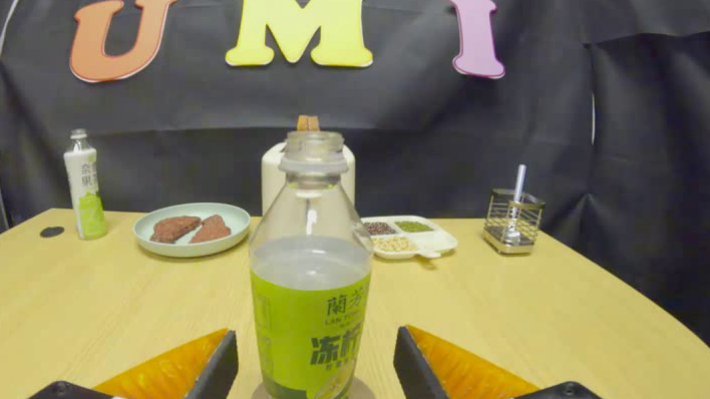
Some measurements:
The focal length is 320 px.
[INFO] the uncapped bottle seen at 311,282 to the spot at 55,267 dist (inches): 17.0
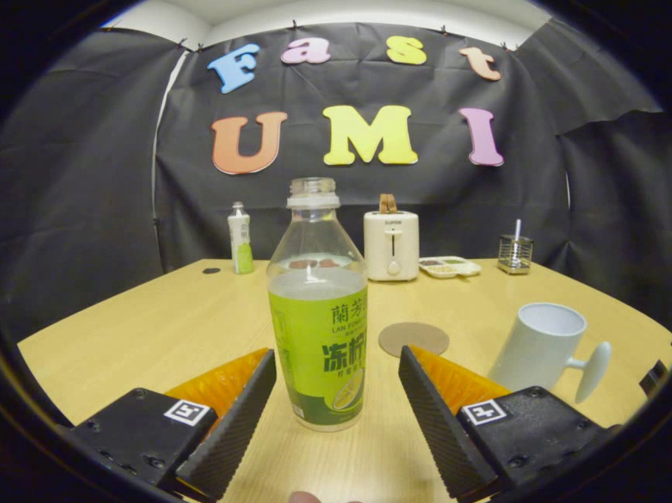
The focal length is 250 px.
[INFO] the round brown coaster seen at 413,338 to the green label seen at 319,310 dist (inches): 8.5
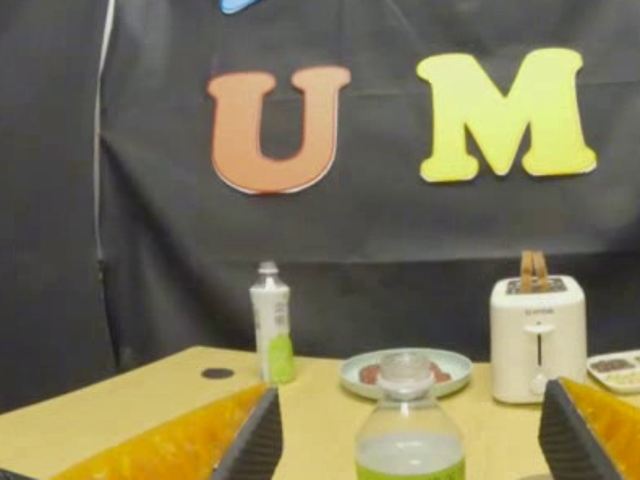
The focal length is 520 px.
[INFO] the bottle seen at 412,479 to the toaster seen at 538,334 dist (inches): 16.1
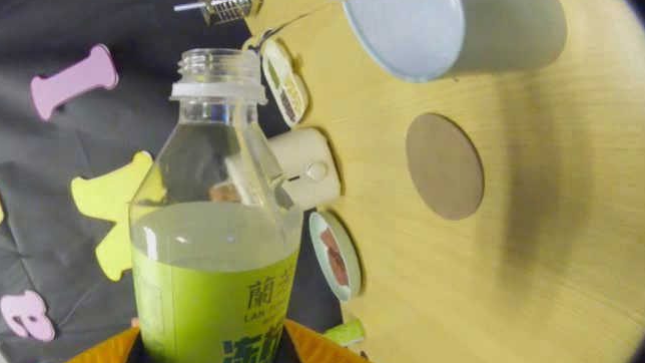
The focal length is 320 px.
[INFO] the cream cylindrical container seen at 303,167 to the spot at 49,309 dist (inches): 36.8
